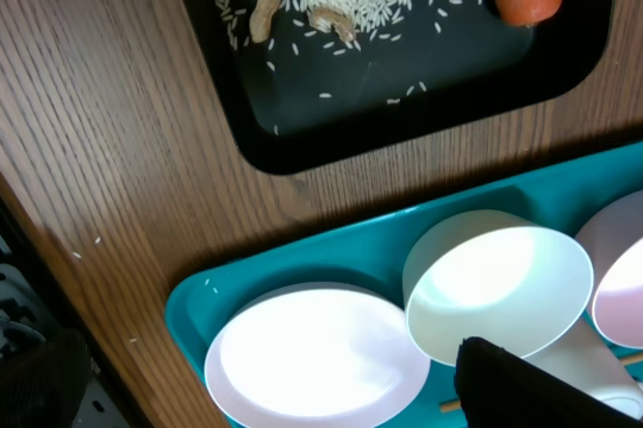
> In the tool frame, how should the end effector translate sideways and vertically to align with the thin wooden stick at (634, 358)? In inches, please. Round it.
Move the gripper 13 inches right and 7 inches down.
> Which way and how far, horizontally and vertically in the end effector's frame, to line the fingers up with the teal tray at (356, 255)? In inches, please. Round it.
Aligning the claw with the teal tray at (356, 255) in the tool frame takes 2 inches right and 3 inches down.
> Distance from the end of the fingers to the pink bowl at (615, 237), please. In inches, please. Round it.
The gap is 10 inches.
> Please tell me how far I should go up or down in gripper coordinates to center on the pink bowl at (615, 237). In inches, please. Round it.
The up/down offset of the pink bowl at (615, 237) from the tool axis, in the gripper frame, is 2 inches down.
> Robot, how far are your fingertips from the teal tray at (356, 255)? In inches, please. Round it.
I'd put it at 8 inches.
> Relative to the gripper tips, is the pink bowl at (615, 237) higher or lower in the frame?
The pink bowl at (615, 237) is higher in the frame.
